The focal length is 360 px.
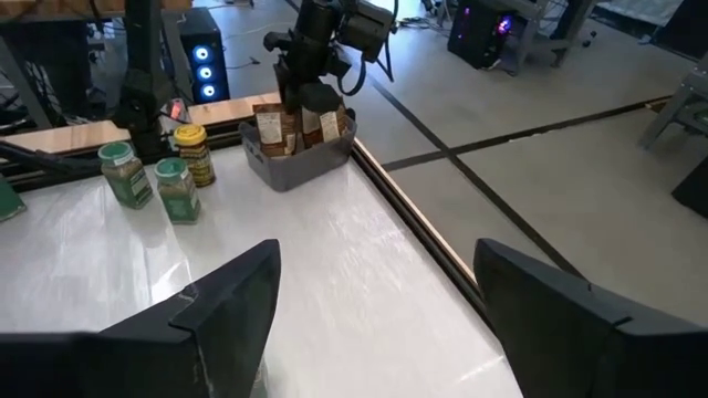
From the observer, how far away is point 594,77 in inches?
132.64

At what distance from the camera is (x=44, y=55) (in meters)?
1.580

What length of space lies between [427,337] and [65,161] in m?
0.671

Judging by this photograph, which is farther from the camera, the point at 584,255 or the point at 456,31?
the point at 456,31

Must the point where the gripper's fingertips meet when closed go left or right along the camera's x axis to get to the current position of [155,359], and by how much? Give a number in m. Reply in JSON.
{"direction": "left", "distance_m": 0.036}

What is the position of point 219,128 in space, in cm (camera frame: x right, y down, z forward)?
(-28.4, -14.6, 76.8)

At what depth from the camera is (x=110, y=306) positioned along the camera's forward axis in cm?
47.7

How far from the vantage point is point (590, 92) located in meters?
3.146

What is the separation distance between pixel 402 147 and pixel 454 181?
1.356 ft

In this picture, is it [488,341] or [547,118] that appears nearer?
[488,341]

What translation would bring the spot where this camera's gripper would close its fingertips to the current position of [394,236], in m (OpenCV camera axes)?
(0.061, 0.048, 0.503)

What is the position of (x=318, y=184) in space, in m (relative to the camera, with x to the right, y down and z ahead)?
(-0.065, -0.025, 0.689)

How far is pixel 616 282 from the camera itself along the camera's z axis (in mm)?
1646

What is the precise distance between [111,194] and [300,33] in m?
0.428

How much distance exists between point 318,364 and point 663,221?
2.342 m

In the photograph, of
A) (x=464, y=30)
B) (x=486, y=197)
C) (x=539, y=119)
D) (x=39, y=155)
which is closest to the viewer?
(x=39, y=155)

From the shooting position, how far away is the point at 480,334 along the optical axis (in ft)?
1.631

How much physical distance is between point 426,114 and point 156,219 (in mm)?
2313

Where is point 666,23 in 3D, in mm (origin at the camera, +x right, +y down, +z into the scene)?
(3372, -1859, 3838)

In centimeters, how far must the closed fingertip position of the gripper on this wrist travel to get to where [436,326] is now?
43.5

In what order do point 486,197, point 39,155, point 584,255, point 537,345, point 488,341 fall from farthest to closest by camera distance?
point 486,197 > point 584,255 > point 39,155 > point 488,341 > point 537,345

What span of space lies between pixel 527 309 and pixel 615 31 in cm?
569.5

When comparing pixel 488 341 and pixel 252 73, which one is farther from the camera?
pixel 252 73

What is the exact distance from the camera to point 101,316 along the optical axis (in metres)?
0.466

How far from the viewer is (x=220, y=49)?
2.148m

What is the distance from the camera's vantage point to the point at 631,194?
2143 millimetres

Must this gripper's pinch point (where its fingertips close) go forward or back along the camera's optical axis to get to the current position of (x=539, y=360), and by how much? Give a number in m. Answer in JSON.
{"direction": "back", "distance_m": 0.031}
